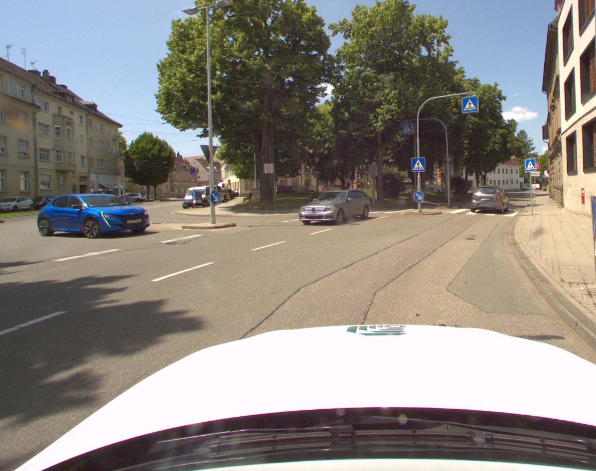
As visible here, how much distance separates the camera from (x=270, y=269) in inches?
277

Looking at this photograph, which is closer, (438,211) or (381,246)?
(381,246)

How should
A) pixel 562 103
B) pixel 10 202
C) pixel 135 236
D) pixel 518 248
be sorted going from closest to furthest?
pixel 518 248 < pixel 135 236 < pixel 562 103 < pixel 10 202

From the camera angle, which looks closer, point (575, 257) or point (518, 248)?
point (575, 257)

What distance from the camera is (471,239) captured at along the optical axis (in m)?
9.75

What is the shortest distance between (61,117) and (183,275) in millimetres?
57709

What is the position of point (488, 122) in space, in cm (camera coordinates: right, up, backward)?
(2475, 1424, -4179)

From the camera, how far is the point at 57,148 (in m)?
54.3

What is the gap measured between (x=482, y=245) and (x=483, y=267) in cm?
247

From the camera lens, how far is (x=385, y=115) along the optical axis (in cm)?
2286

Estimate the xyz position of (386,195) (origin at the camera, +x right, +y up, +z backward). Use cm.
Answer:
(865, 377, -3382)

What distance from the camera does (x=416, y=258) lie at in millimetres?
7422

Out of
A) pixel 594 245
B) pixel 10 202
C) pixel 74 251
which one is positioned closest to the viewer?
pixel 594 245

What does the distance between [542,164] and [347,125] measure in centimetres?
1495

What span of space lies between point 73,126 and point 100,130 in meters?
9.63

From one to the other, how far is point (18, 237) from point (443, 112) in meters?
25.0

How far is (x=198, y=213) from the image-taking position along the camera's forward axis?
931 inches

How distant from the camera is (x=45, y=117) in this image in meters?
52.1

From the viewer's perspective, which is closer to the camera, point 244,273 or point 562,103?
point 244,273

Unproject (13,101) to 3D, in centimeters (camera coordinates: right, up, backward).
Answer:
(-3043, 1491, -4550)

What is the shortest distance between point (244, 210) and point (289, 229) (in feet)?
36.9

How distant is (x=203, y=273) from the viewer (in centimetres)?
700

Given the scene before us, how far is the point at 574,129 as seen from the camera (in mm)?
14952
